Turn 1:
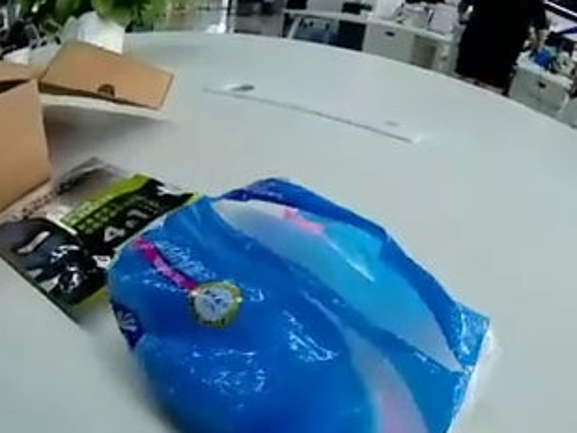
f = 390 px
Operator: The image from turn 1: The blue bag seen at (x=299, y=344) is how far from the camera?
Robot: 10.6 cm
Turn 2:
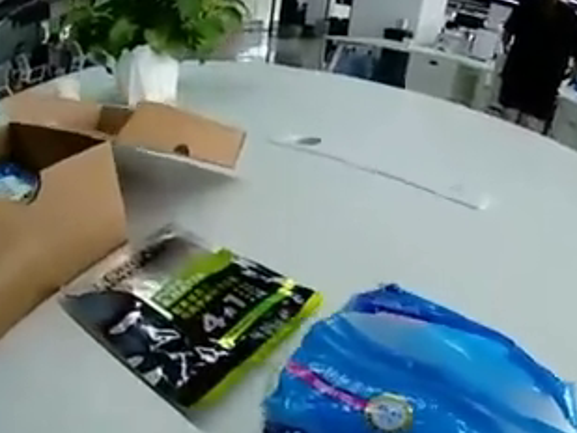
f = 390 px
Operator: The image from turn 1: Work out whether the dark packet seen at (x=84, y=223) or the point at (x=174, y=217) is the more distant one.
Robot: the dark packet seen at (x=84, y=223)
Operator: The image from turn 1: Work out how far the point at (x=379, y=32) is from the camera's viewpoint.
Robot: 299.6 cm
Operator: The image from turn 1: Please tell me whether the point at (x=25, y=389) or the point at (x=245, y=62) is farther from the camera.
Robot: the point at (x=245, y=62)
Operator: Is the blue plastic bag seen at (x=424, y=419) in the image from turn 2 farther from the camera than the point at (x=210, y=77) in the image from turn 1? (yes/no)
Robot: no
